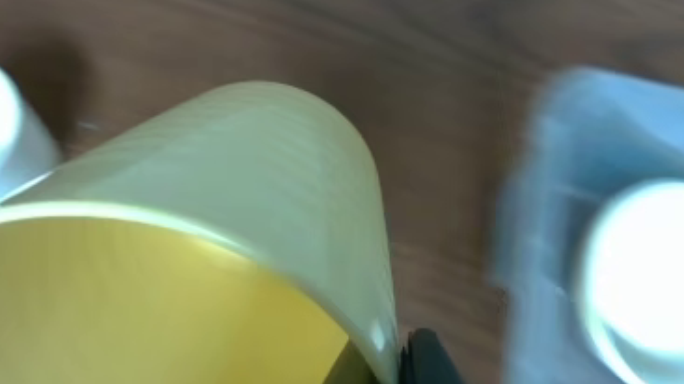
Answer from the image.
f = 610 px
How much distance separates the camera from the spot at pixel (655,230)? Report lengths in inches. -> About 13 inches.
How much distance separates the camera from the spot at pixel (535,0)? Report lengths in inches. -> About 17 inches.
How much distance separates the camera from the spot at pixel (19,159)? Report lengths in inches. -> About 13 inches.
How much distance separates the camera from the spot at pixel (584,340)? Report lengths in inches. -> About 15 inches.
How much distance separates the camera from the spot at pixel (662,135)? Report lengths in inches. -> About 12 inches.
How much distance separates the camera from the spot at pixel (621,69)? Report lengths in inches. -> About 17 inches.
